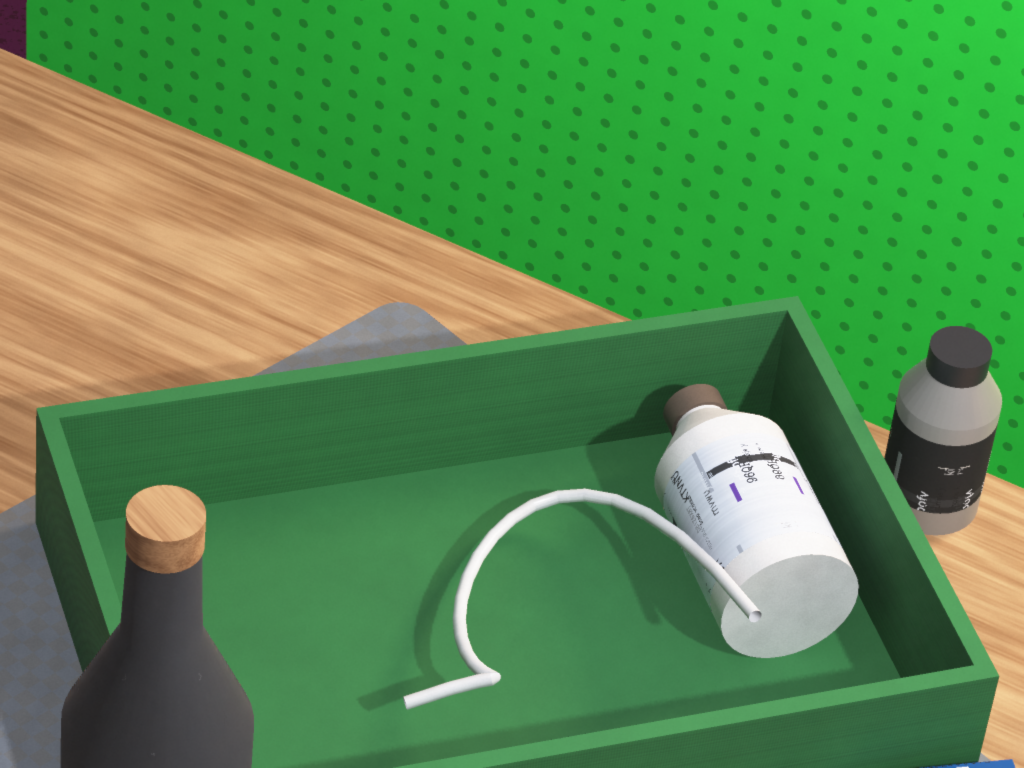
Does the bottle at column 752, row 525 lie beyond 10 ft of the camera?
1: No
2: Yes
1
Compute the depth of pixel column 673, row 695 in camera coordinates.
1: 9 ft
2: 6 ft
2
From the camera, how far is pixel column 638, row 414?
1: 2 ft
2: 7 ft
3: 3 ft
2
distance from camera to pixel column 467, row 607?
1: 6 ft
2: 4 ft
1
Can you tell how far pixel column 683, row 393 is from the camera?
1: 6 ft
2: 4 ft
1
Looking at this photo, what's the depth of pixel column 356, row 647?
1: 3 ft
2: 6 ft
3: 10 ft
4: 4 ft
2
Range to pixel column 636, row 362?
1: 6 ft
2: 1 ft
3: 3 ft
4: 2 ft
1
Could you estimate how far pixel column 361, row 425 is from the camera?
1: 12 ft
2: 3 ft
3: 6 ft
3
